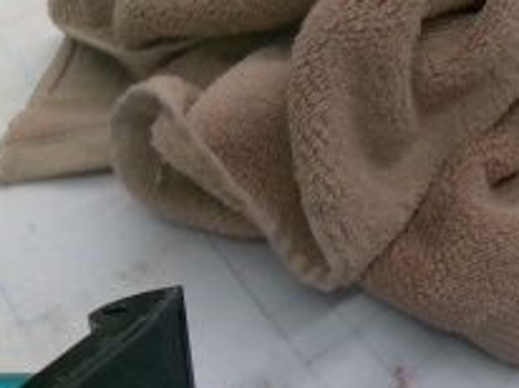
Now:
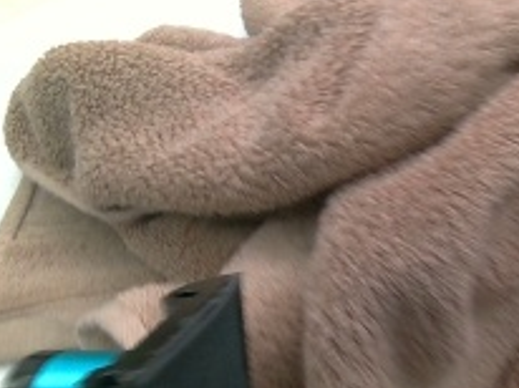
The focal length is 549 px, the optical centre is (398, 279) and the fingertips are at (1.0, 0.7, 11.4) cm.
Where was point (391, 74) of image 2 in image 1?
out of view
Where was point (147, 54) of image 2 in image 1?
out of view
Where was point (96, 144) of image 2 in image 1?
out of view
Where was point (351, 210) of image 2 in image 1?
out of view
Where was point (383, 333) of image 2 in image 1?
[344, 81]
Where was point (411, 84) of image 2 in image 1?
out of view
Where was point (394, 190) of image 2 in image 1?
out of view
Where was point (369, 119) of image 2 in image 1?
out of view
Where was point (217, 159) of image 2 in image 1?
out of view
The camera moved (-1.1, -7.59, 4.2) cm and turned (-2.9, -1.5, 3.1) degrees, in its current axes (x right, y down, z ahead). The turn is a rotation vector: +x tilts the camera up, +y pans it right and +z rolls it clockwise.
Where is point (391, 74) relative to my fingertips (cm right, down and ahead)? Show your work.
Same point in image 1: out of view, so can't triangulate
Depth ≈ 13.7 cm
Right of the camera = (x - centre x) × depth / focal length = (391 - 398) × 13.7 / 549 = -0.2 cm
Down from the camera = (y - centre y) × depth / focal length = (74 - 279) × 13.7 / 549 = -5.1 cm
Offset = (right, down, depth) - fingertips = (-0.2, -5.1, 13.7) - (1.0, 0.7, 11.4) = (-1.2, -5.8, 2.3) cm
Between the fingers? no
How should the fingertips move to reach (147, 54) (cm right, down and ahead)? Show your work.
Same point in image 1: out of view, so can't triangulate
Depth ≈ 16.3 cm
Right of the camera = (x - centre x) × depth / focal length = (147 - 398) × 16.3 / 549 = -7.5 cm
Down from the camera = (y - centre y) × depth / focal length = (54 - 279) × 16.3 / 549 = -6.7 cm
Offset = (right, down, depth) - fingertips = (-7.5, -6.7, 16.3) - (1.0, 0.7, 11.4) = (-8.5, -7.4, 4.9) cm
Between the fingers? no
